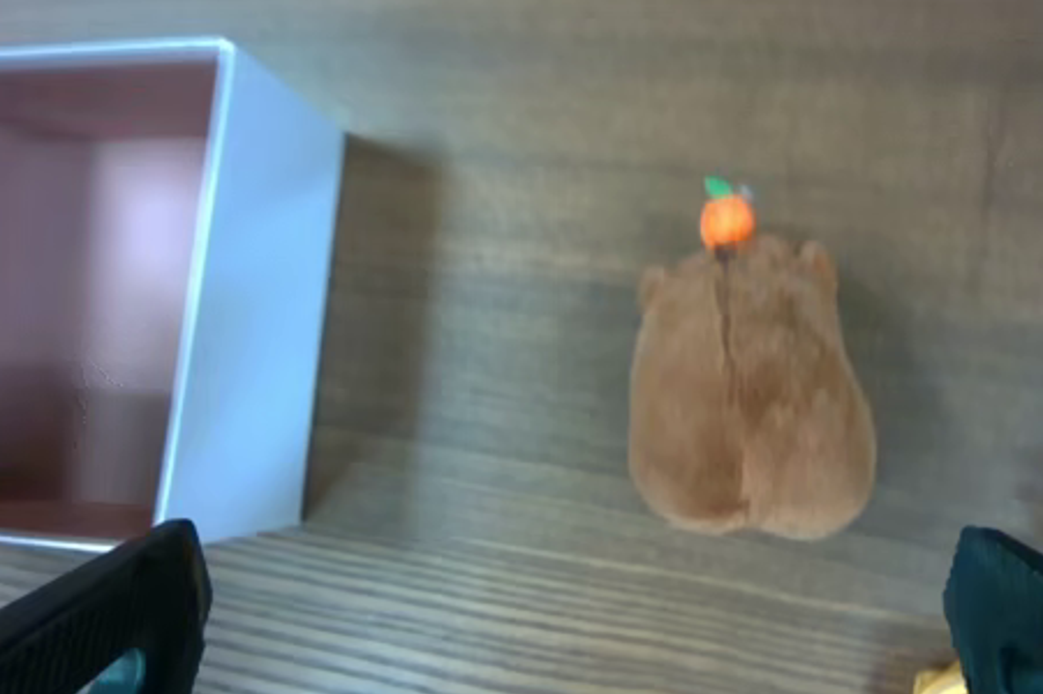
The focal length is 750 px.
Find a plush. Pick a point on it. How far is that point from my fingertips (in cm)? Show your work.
Where the fingertips would meet: pixel (581, 560), depth ≈ 9.5 cm
Plush: pixel (752, 417), depth ≈ 23.1 cm
Forward = object depth − fingertip depth = 23.1 − 9.5 = 13.6 cm
Right of the fingertips ≈ 5.3 cm
Down from the fingertips ≈ 0.6 cm
Total distance = √(forward² + right² + down²) = √(13.6² + 5.3² + 0.6²) = 14.6 cm
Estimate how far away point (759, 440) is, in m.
0.230
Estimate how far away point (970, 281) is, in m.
0.310
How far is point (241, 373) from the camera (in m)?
0.298
